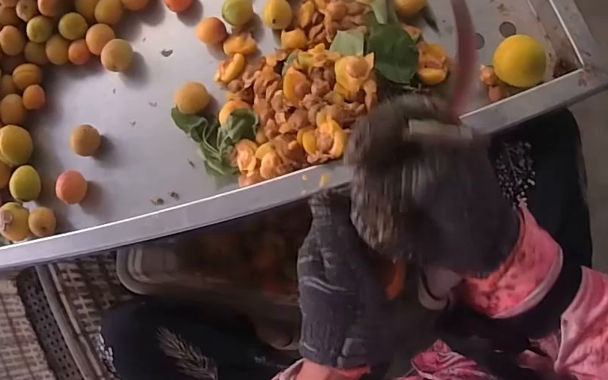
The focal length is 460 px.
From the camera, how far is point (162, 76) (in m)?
0.515

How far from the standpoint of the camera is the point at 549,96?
1.229 ft

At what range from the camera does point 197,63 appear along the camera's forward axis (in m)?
0.508

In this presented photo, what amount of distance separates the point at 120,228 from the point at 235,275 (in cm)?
34.3

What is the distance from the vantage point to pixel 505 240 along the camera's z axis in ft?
0.857

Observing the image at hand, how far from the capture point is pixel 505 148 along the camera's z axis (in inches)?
16.90

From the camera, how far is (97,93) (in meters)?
0.539

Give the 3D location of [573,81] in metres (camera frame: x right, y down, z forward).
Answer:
(0.254, -0.088, 0.370)

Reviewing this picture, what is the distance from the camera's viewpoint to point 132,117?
0.516 m

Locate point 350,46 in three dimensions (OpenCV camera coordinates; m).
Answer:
(0.046, -0.139, 0.431)

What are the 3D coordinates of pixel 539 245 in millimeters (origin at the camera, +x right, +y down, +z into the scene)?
(149, 43, 268)

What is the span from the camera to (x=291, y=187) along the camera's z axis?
16.29 inches

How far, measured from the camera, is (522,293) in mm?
272

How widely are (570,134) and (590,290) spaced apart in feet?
0.656
